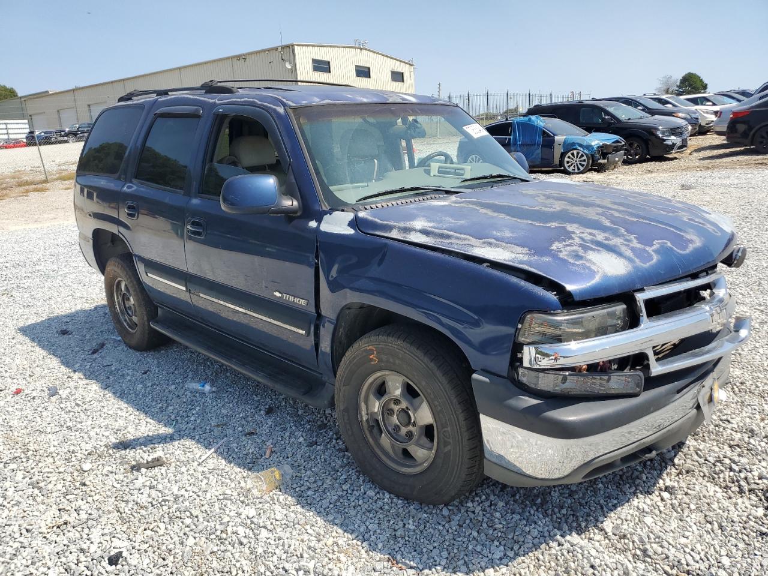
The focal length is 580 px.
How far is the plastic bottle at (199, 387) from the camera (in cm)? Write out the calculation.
Endpoints: (184, 385), (214, 389)
True size ≈ 21.8 cm
Size in the image = √((214 - 184)² + (389 - 385)²) = 30 px
Distance = focal length · true size / size in the image = 580 · 21.8 / 30 = 421.5 cm
